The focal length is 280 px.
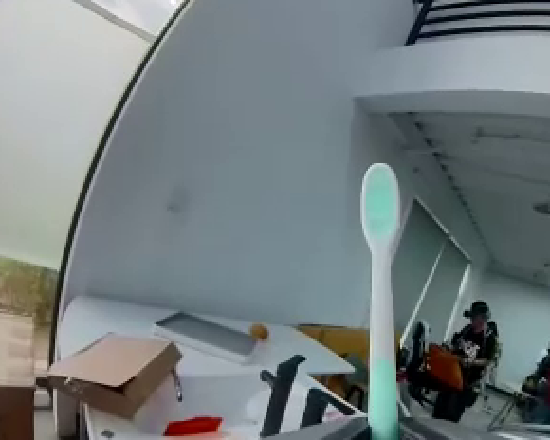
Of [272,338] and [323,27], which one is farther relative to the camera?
[323,27]

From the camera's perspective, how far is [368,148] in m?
2.21

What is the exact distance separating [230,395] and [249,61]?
5.082ft

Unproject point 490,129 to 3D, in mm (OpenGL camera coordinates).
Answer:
(1633, 821, -1869)

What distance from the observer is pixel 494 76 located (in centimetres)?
127.0

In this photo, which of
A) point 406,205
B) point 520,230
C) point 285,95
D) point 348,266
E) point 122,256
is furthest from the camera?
point 520,230

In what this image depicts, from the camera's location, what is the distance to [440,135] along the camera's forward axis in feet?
7.62

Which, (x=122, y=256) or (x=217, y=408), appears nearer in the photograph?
(x=217, y=408)

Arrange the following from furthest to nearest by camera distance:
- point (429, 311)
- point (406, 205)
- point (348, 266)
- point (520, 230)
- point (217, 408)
point (429, 311), point (520, 230), point (406, 205), point (348, 266), point (217, 408)

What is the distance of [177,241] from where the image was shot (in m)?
1.49

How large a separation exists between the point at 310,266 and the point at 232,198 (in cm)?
77.1

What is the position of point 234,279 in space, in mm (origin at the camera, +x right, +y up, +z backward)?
(-244, -339, -1707)

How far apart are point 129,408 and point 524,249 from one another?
202.68 inches

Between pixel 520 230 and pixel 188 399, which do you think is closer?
pixel 188 399

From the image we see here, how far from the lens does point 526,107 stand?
117.7 cm

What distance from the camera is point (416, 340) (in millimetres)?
3306

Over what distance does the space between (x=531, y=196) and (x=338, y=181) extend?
2160mm

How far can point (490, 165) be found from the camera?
2.26 m

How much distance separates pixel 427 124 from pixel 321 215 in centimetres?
131.7

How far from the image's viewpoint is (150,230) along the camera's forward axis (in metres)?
1.41

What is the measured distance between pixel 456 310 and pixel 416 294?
197.9 cm

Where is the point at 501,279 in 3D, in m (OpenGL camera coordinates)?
(4.199, -1.001, -4.167)

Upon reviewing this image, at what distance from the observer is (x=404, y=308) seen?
3.39 metres
